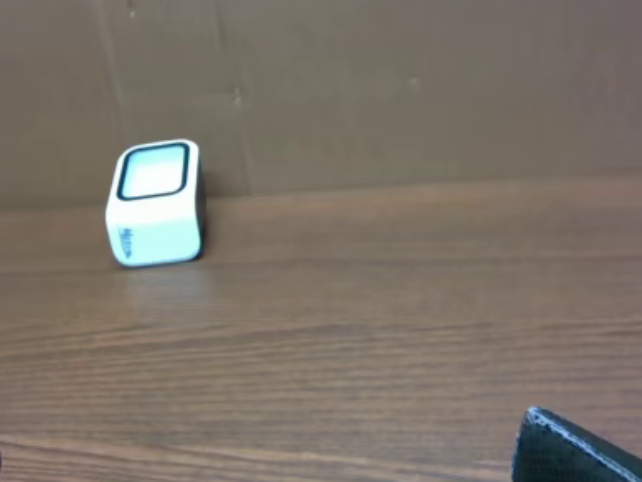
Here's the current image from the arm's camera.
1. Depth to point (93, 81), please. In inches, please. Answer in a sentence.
That's 24.0 inches.
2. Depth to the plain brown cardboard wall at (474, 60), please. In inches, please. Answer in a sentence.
That's 22.4 inches.
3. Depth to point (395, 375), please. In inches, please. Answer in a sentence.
That's 14.3 inches.
